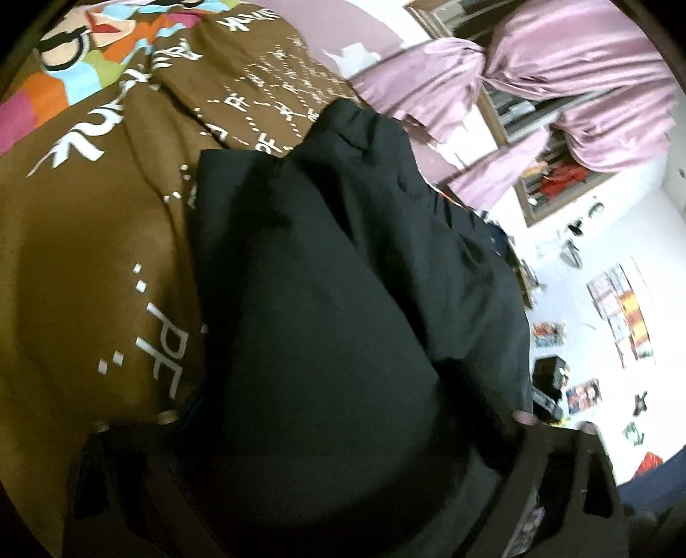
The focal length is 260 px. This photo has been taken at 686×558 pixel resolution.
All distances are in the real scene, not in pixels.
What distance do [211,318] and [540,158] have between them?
1.840 metres

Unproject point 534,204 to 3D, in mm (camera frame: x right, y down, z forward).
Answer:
(1439, -642, 1545)

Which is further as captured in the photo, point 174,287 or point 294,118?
point 294,118

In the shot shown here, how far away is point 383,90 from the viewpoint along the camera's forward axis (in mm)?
806

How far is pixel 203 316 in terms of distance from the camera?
0.108m

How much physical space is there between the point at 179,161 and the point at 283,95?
9.24 inches

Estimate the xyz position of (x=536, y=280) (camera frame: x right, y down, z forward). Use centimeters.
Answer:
(178.4, -8.0, 197.3)

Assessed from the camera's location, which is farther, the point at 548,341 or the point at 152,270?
the point at 548,341

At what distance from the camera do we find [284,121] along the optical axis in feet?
0.834

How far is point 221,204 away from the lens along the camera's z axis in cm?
11.5

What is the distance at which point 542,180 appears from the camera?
1330 millimetres

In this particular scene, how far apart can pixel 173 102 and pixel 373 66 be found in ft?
3.151

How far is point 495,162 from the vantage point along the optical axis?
112.5cm

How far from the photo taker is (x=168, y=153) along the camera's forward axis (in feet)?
0.441

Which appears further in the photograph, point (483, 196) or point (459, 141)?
point (483, 196)

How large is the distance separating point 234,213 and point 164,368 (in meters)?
0.078

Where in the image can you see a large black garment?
[335,301]

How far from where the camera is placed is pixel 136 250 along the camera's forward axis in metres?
0.097
